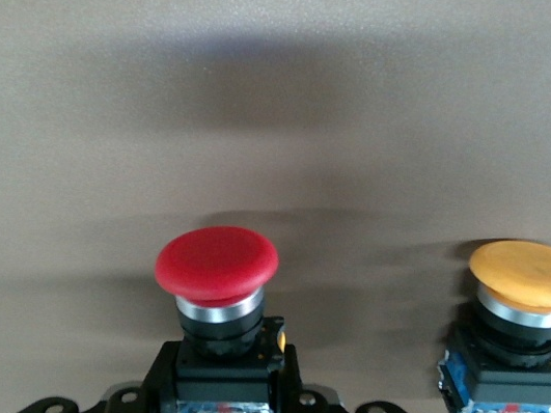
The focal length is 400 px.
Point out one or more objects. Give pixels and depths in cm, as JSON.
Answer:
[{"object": "yellow-orange-capped button", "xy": [527, 276], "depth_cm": 14.1}, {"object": "red-capped button", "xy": [216, 266], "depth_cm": 12.4}]

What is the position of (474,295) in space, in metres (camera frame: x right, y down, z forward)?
(0.084, 0.038, 0.171)

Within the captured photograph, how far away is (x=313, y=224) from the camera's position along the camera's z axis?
16.2 cm

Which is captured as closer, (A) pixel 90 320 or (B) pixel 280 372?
(B) pixel 280 372

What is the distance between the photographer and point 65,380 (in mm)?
193

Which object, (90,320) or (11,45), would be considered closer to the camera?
(11,45)

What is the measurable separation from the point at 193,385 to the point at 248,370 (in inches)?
0.77

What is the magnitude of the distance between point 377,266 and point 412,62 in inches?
3.10

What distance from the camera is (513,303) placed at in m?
0.143

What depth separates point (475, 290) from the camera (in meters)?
0.170

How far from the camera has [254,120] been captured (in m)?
0.149

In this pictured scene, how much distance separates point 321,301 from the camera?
17.4 centimetres

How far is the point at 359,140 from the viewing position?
15.1 centimetres

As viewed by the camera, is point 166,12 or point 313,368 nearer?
point 166,12

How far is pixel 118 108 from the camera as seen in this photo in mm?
148

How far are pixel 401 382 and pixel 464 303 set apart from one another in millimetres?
49

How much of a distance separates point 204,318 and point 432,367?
0.119 metres

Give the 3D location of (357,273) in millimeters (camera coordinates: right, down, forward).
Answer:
(34, 28, 169)
